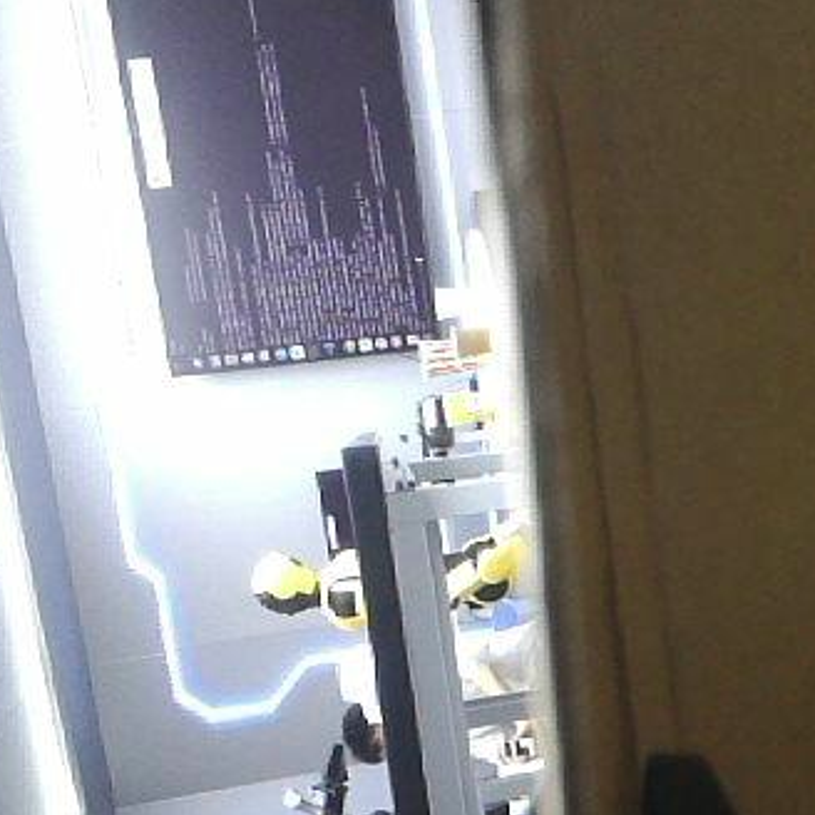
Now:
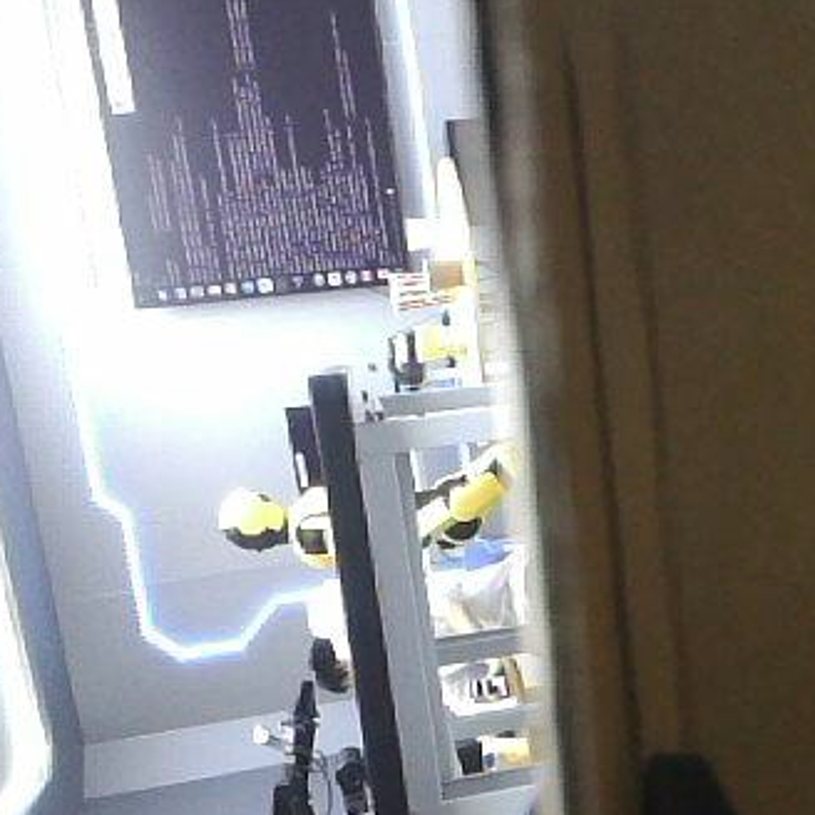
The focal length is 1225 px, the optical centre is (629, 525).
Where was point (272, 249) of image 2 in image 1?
[304, 317]
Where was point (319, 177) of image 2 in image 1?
[350, 247]
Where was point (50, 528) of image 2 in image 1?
[86, 592]
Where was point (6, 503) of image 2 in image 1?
[43, 568]
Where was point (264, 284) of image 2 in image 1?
[297, 351]
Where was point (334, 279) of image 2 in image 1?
[364, 345]
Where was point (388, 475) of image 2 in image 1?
[419, 542]
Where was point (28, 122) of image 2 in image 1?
[69, 199]
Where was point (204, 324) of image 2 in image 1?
[239, 390]
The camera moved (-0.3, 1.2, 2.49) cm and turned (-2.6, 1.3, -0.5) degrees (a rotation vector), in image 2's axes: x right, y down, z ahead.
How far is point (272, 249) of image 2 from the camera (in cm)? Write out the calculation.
Match in image 1: (304, 317)
Lens distortion: small
Corrected for the turn = (304, 317) rotated by (2.6, -1.3, 0.5) degrees = (273, 255)
Shift in y = 255 - 249 = 6 px, too small to triangulate
Estimated depth ≈ 439.3 cm
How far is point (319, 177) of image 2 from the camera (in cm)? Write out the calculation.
Match in image 1: (350, 247)
Lens distortion: small
Corrected for the turn = (350, 247) rotated by (2.6, -1.3, 0.5) degrees = (320, 184)
Shift in y = 184 - 177 = 7 px, too small to triangulate
Estimated depth ≈ 437.1 cm
